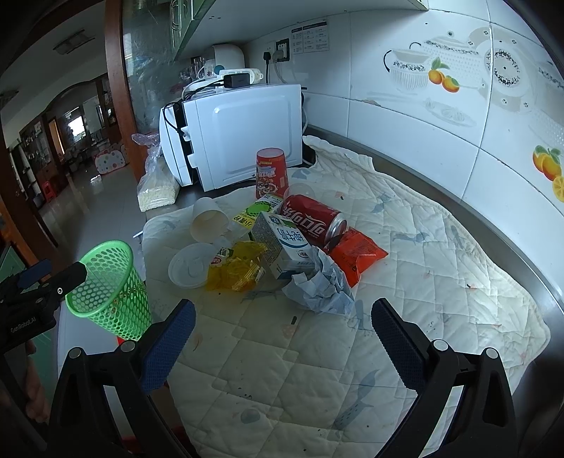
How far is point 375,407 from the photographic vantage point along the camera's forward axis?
0.182m

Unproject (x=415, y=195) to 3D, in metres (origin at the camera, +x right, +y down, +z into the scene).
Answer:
(0.252, -0.084, 0.346)

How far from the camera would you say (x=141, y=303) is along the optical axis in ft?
1.660

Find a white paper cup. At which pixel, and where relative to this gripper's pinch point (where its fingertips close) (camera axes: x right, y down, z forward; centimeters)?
(208, 220), offset (-13.1, -7.3, 24.3)

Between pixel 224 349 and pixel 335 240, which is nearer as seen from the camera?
pixel 224 349

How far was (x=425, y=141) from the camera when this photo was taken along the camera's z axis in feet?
1.040

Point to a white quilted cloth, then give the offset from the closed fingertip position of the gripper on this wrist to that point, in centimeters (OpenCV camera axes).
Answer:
(405, 267), offset (21.6, 1.1, 20.5)

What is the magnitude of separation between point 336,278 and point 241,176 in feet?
1.278

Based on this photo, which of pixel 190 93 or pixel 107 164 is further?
pixel 107 164

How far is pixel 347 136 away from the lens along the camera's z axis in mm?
504

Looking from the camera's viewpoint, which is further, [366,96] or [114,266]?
[114,266]

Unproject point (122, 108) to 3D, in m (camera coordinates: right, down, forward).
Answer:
(-0.844, -0.698, 0.755)

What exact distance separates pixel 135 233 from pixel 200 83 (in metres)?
1.541

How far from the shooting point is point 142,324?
20.35 inches

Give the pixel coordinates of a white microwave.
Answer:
(243, 134)

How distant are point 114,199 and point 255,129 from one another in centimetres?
269.9

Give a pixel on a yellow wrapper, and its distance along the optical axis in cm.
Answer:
(236, 265), 27.3 cm

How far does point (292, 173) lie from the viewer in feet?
1.784

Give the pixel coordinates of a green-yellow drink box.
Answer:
(255,213)

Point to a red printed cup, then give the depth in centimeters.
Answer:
[271,173], 42.0 centimeters

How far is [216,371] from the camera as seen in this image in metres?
0.229

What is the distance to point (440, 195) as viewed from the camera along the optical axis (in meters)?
0.314

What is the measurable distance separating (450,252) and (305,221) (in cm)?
29.0
